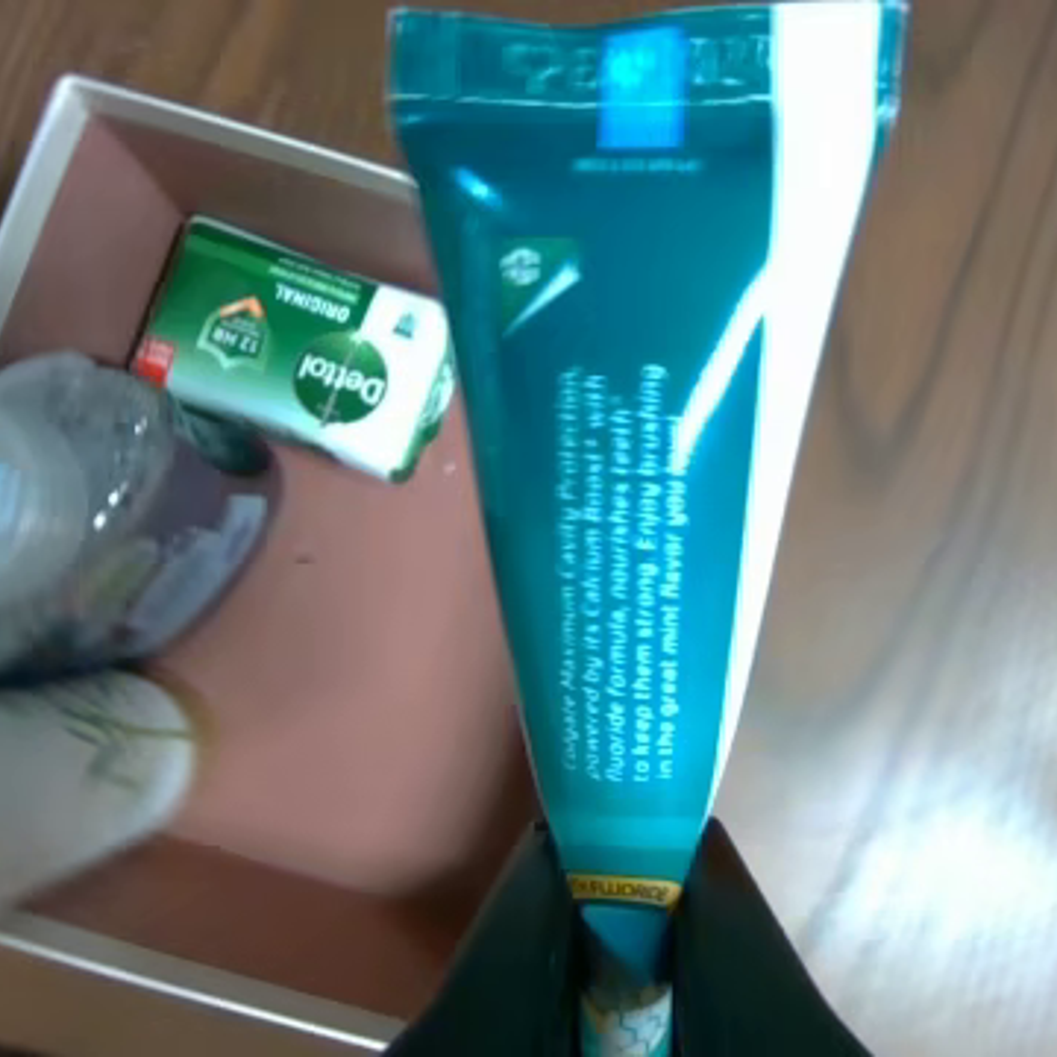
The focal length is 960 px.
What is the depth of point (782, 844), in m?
0.309
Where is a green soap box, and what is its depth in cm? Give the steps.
Position in the image: (292, 347)
Edges: (272, 430), (332, 268)
Apparent size = √((332 − 272)² + (430 − 268)²) = 173 px
Physical size ≈ 5.2 cm
Distance = focal length × physical size / apparent size = 960 × 5.2 / 173 = 28.9 cm
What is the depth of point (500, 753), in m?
0.305
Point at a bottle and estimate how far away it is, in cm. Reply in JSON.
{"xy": [24, 509], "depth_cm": 18.5}
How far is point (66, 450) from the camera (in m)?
0.194
